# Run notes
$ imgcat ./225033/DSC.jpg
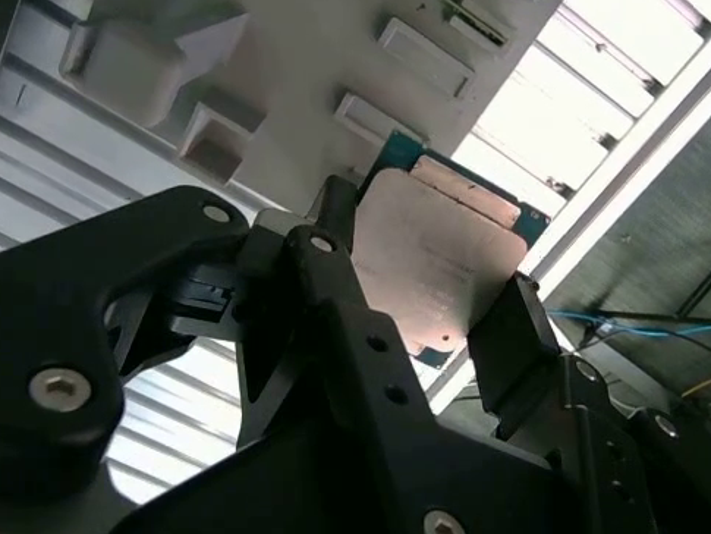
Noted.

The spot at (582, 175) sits 36.3 centimetres from the camera.
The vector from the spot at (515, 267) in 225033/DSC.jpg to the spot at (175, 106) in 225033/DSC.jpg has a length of 27.0 centimetres.
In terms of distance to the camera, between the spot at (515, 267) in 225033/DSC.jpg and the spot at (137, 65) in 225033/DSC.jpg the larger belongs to the spot at (137, 65) in 225033/DSC.jpg.
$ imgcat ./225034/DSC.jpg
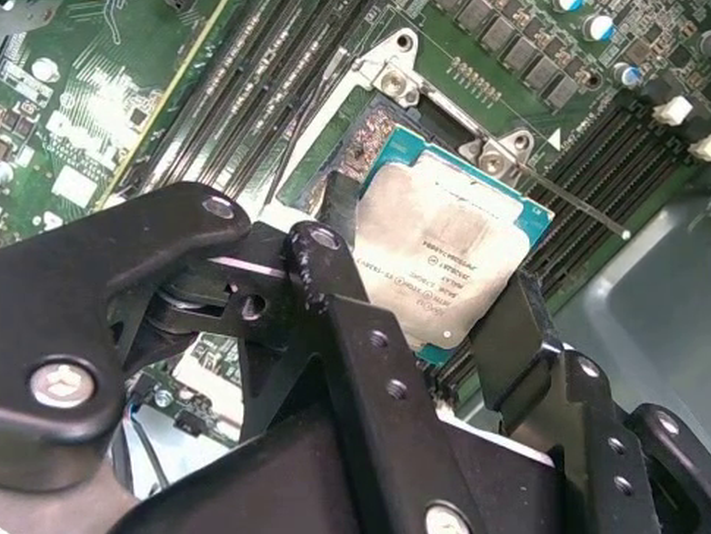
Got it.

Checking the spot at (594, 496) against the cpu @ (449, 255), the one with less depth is the spot at (594, 496).
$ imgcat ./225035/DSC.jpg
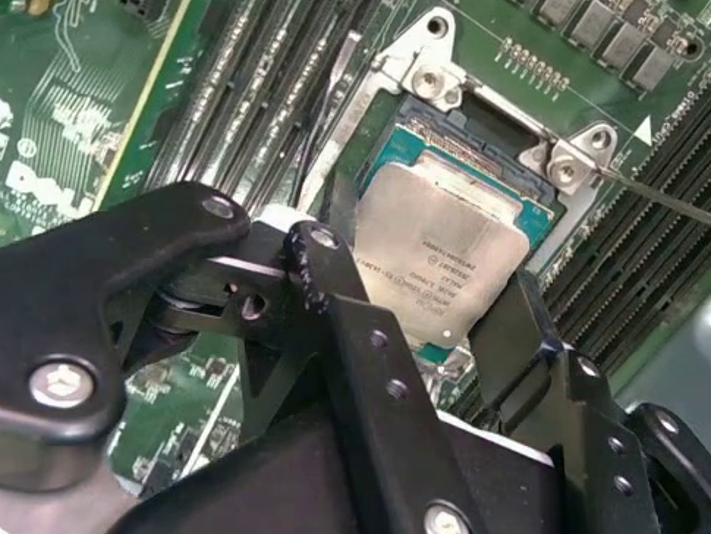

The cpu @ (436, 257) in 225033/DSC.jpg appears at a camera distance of 14.4 centimetres.
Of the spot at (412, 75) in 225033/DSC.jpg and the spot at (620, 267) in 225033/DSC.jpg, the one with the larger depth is the spot at (620, 267) in 225033/DSC.jpg.
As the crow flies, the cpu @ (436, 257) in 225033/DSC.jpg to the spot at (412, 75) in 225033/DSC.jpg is 21.0 centimetres.
